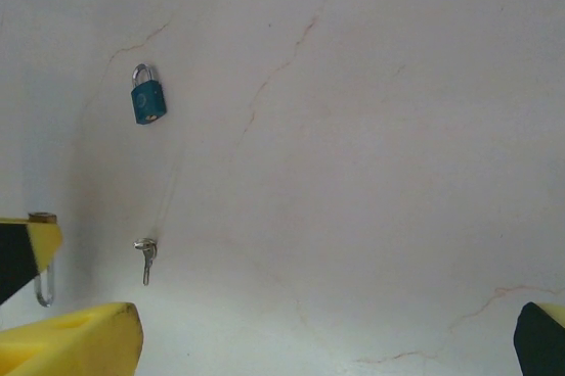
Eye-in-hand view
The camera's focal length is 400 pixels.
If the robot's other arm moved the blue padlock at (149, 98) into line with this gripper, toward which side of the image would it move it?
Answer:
right
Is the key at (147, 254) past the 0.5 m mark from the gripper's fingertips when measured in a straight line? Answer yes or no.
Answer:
no
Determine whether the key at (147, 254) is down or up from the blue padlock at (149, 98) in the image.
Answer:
down
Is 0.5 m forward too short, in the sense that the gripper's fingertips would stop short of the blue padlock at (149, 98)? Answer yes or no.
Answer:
no
